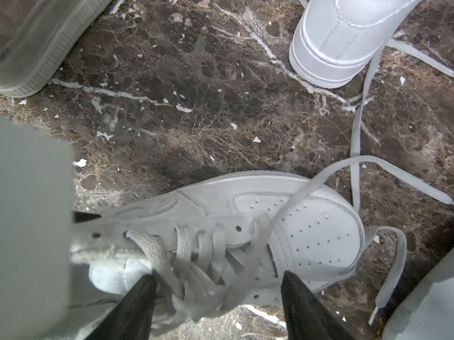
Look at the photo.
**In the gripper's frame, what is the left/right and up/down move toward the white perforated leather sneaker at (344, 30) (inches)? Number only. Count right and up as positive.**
(+3.6, +4.5)

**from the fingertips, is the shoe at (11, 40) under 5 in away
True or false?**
False

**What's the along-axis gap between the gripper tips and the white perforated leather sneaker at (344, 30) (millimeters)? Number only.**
105

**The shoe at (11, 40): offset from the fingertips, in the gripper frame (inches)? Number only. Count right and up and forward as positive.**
(-7.7, +4.5, +5.9)

